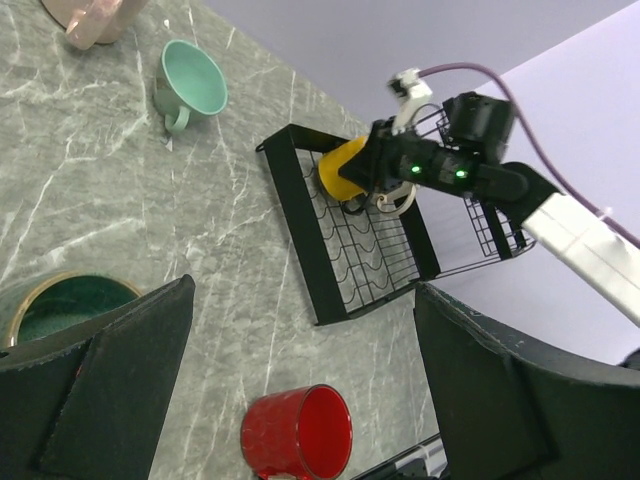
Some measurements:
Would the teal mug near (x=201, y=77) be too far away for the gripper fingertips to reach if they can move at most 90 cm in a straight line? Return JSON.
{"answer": false}
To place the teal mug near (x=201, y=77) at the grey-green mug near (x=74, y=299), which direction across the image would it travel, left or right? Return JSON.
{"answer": "left"}
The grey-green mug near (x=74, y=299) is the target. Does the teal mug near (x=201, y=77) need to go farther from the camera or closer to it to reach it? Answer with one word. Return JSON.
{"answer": "closer"}
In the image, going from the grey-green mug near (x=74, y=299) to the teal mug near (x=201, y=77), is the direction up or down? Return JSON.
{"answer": "up"}
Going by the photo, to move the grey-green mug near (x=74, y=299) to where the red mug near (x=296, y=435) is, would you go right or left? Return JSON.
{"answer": "right"}
